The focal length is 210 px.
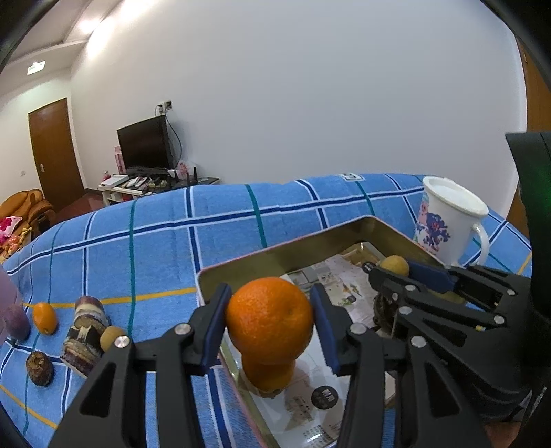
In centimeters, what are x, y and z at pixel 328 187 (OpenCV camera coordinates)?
(7.8, -6.4, 26.8)

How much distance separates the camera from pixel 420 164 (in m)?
0.86

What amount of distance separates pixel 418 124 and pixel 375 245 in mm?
1002

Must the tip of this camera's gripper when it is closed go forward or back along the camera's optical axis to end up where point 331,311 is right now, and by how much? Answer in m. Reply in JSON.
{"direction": "back", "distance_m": 0.041}

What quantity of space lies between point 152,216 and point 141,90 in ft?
6.48

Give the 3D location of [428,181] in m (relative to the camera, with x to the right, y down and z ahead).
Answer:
(0.194, -0.066, 0.196)

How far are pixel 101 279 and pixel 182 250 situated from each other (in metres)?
0.11

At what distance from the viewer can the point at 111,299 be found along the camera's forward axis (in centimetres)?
17.9

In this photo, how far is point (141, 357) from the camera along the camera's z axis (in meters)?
0.06

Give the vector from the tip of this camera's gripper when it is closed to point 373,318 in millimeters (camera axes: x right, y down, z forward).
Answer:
(92, 38, 30)

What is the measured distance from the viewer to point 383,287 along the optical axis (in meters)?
0.13

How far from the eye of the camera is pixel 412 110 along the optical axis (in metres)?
0.74

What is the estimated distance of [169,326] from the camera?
0.17 m

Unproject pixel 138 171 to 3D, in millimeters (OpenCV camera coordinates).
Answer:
(-1219, -598, 1629)

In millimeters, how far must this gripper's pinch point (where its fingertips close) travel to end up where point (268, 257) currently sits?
58

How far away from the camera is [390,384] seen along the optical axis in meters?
0.11

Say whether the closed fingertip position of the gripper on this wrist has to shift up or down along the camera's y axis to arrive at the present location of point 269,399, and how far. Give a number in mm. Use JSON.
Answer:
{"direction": "down", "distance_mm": 79}

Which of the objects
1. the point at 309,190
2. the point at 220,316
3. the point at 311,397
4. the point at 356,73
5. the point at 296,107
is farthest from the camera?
the point at 296,107

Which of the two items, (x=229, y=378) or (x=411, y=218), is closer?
(x=229, y=378)

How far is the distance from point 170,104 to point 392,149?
1.58m

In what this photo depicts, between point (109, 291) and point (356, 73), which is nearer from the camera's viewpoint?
point (109, 291)

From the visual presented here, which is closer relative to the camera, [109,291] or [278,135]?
[109,291]

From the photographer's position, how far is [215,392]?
119 millimetres

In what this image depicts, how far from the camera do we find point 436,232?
18.5 centimetres

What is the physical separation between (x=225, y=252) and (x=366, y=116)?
105.8cm

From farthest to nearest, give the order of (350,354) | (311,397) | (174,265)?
1. (174,265)
2. (311,397)
3. (350,354)

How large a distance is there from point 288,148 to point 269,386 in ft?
4.02
